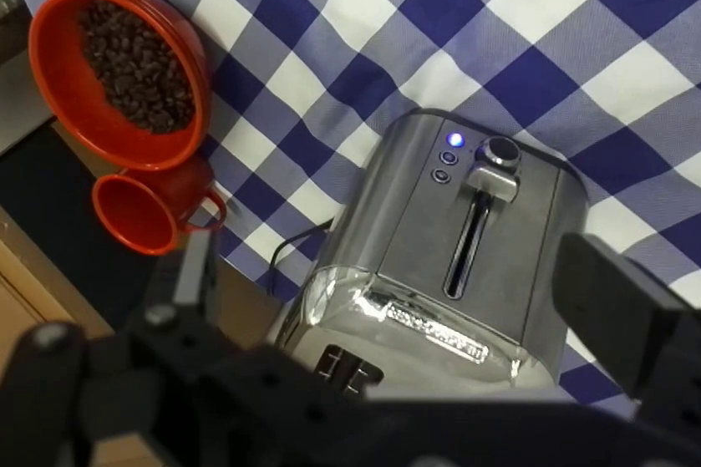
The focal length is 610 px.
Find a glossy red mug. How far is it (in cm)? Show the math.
Position in the image: (138, 216)
Endpoints: (104, 226), (210, 186)
Apparent size = √((210 - 104)² + (226 - 186)²) = 113 px
Physical size ≈ 10.6 cm
Distance from the camera = focal length · physical size / apparent size = 610 · 10.6 / 113 = 57.2 cm
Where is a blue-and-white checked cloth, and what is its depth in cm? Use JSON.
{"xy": [539, 0], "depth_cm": 37.6}
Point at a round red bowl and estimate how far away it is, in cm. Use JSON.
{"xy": [67, 70], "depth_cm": 53.3}
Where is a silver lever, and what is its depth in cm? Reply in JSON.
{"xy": [493, 184], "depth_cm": 36.8}
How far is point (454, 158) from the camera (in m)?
0.397
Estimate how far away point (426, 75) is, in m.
0.438
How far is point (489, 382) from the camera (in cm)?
31.1
